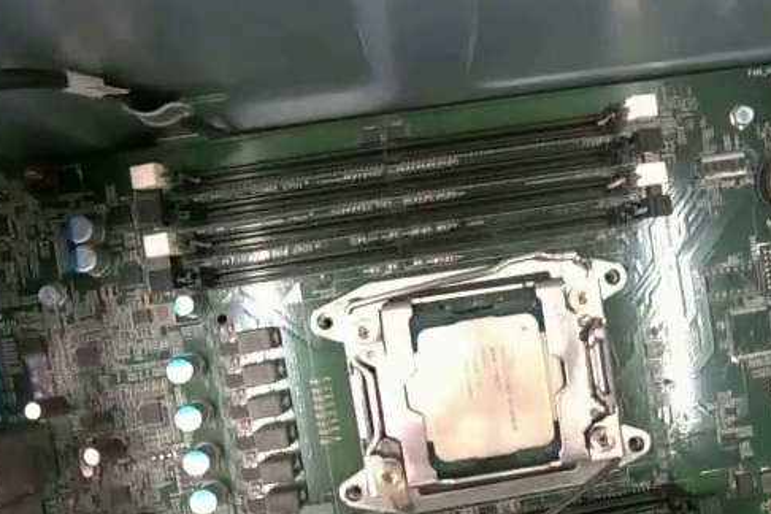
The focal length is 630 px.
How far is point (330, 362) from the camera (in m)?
0.203
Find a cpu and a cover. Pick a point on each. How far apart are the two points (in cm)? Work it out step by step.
Cpu: pixel (483, 392), depth ≈ 19.9 cm
Cover: pixel (587, 365), depth ≈ 20.3 cm
Offset across the image ≈ 3.5 cm
Depth offset = 20.3 − 19.9 = 0.4 cm
Straight-line distance = √(offset across the image² + depth offset²) = √(3.5² + 0.4²) = 3.5 cm
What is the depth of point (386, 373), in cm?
19.8
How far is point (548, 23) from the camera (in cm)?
15.9
